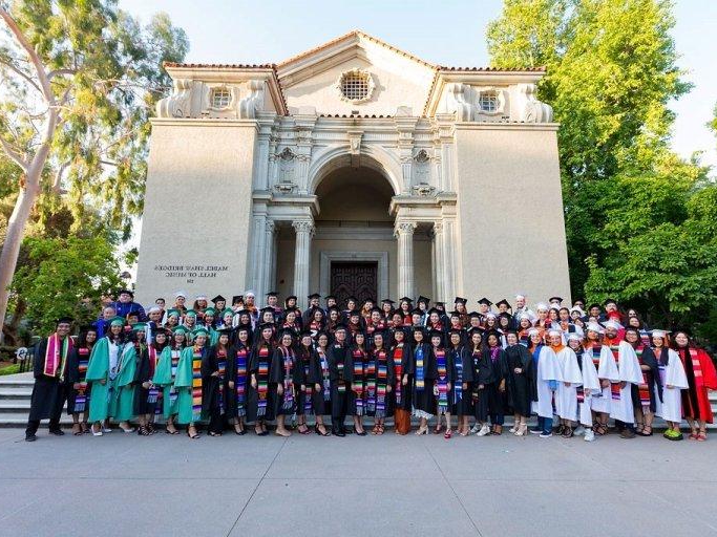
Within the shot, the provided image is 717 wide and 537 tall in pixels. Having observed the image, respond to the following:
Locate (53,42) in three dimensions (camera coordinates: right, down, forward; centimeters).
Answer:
(-1457, -1079, 1963)

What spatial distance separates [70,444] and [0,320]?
18.8 meters

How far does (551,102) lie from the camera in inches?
848

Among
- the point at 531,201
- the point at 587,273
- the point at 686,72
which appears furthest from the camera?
the point at 686,72

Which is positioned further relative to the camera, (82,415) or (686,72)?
(686,72)

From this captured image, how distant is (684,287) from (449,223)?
24.6 feet

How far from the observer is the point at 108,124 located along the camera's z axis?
20.1m

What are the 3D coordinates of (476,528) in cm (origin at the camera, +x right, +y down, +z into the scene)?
(105, 233, 370)

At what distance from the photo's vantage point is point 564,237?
517 inches

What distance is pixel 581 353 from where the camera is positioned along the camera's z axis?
26.1ft

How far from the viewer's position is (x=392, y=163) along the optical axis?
14.4 metres

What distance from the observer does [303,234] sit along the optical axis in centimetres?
1396

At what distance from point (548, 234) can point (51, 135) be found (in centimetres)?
2310

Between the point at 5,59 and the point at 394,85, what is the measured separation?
18788 millimetres

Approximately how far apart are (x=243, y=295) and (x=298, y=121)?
6.78m

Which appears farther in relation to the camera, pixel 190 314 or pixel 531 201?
pixel 531 201

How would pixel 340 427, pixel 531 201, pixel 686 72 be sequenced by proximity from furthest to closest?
pixel 686 72, pixel 531 201, pixel 340 427

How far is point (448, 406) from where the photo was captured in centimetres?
751

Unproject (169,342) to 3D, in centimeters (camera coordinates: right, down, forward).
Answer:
(-367, 144, 799)

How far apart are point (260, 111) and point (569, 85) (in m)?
14.6

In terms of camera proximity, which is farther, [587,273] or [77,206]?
[77,206]

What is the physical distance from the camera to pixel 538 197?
1351 cm

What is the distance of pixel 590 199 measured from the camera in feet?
54.9
